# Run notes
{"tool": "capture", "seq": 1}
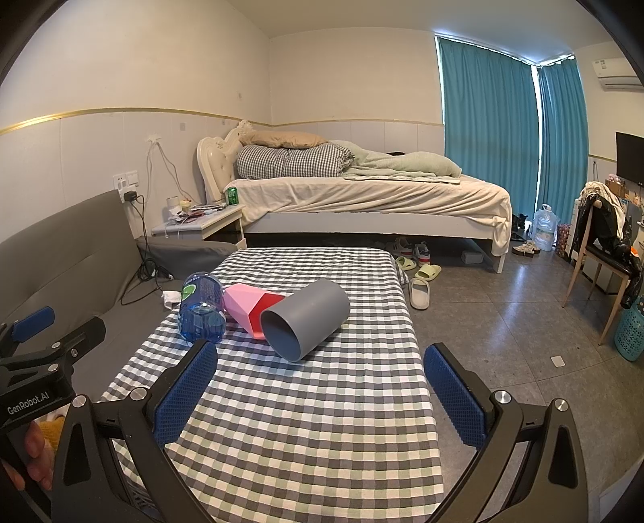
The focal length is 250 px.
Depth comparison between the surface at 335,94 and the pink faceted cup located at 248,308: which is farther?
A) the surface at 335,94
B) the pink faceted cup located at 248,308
A)
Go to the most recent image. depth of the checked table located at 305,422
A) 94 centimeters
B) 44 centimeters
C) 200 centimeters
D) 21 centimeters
D)
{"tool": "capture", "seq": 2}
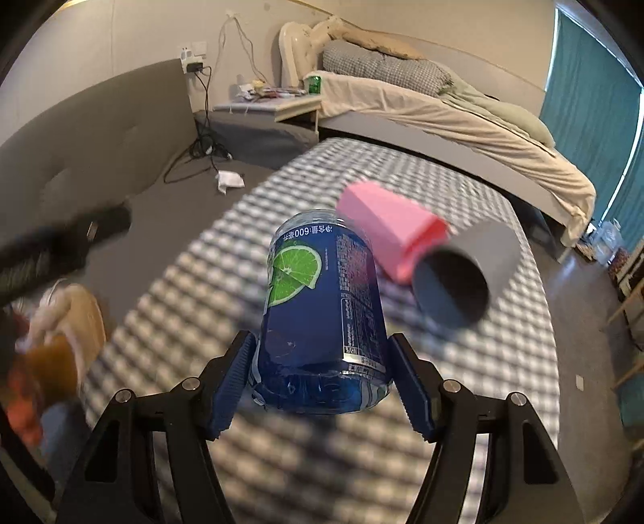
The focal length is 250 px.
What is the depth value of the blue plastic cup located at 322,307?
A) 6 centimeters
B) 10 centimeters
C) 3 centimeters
B)
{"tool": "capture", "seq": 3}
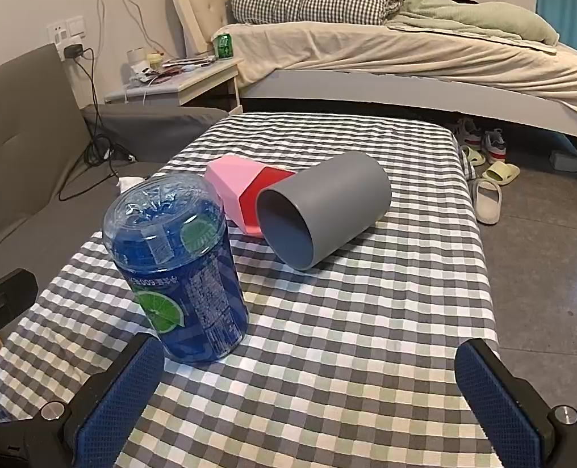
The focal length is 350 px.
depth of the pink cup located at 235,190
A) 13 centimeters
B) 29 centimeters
B)
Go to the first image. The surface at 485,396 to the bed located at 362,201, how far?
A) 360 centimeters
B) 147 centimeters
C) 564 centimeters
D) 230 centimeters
B)
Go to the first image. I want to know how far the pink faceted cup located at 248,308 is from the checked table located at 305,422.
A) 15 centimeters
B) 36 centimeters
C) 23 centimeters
A)
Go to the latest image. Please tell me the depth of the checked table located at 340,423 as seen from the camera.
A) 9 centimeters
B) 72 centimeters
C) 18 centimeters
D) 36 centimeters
C)
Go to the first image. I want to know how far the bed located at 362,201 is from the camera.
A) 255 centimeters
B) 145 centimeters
B)
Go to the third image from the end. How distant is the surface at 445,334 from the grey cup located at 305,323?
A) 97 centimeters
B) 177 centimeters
A)
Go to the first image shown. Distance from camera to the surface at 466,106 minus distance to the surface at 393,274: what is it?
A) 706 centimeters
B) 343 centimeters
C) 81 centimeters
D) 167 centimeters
D)
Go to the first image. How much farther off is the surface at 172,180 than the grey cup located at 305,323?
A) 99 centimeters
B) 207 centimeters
A)
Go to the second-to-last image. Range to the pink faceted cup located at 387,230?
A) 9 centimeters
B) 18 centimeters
B)
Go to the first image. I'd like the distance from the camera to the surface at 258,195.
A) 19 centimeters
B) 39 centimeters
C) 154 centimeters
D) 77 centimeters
C)
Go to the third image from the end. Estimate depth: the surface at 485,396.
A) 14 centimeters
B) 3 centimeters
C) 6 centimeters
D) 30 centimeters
C)
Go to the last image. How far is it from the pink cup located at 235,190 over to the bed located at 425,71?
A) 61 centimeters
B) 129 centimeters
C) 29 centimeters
B)
